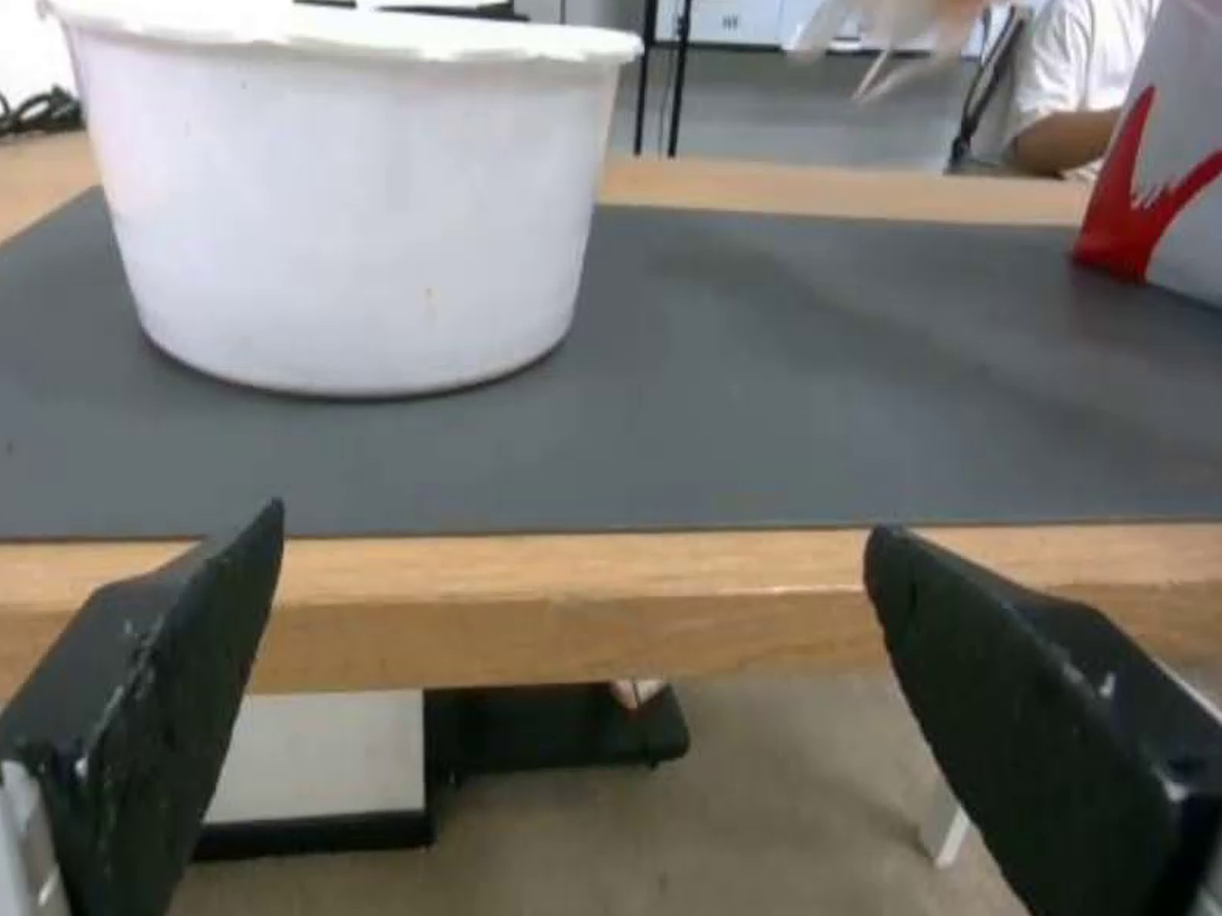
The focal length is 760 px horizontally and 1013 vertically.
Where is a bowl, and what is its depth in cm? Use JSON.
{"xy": [343, 188], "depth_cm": 24.3}
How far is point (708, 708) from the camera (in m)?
1.436
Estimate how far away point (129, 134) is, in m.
0.247
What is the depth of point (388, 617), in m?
0.211
